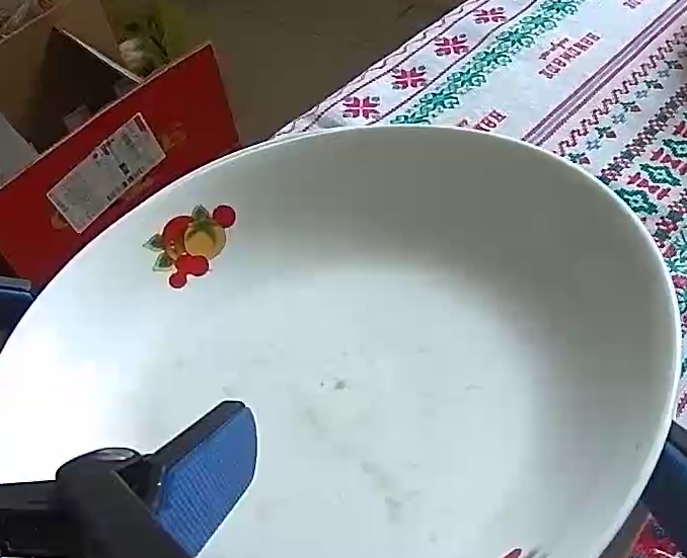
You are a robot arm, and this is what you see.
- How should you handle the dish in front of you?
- Grip it firmly by the rim and keep it level so it doesn't slip or knock against anything.
- Camera-to-red cardboard box located at x=103, y=157 range? A rough figure will do.
- approximately 739 millimeters
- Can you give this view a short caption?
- Robot gripper at a white fruit-decorated dish
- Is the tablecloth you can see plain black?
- No, it's white with colourful patterns.
- If you measured straight from the red cardboard box located at x=103, y=157 to the spot at pixel x=158, y=148 with a ruler, what would you get? A rough figure will do.
- approximately 66 millimeters
